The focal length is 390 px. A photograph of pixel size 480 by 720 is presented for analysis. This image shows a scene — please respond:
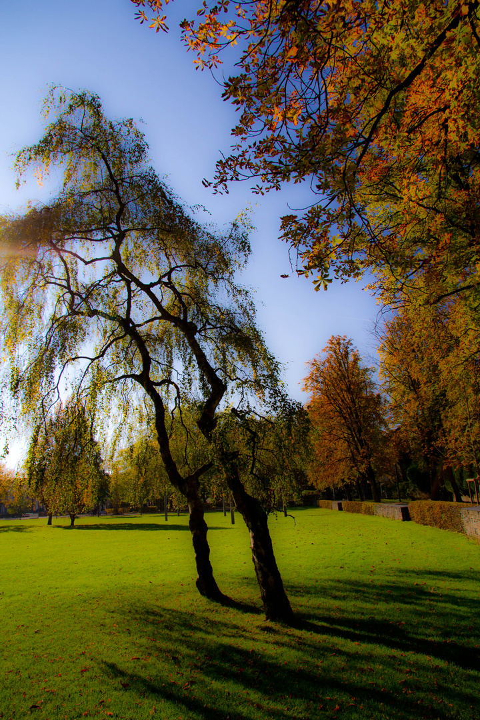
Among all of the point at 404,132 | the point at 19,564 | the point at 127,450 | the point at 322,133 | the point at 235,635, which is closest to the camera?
the point at 322,133

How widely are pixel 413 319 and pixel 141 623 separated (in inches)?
374

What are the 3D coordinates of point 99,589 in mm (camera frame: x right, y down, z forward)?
(-4316, 7009, 11828)

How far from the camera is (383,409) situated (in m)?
29.9

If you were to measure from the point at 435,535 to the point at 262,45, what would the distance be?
1907 cm

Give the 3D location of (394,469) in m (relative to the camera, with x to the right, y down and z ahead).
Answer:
(17.95, 12.67, 44.94)

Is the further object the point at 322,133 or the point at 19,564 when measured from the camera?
the point at 19,564

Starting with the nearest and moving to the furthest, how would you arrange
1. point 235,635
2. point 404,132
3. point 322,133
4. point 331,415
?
point 322,133
point 404,132
point 235,635
point 331,415

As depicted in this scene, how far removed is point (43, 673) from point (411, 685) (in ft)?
18.2

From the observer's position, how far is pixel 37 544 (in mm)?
24078

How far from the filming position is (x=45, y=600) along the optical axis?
35.1ft

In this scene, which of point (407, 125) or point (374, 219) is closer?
point (407, 125)

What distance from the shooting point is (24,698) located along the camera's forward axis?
5.38m

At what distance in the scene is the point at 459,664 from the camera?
5711mm

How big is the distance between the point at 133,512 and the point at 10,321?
6275 centimetres

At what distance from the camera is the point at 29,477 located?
7.34 m

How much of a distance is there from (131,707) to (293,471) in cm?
557

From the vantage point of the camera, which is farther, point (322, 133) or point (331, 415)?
point (331, 415)

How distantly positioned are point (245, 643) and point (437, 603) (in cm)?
449

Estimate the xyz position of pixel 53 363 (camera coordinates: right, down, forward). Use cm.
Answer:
(-391, 8, 807)

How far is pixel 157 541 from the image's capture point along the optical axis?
23250 millimetres

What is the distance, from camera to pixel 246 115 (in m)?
4.18

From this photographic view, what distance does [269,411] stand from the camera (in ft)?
29.0
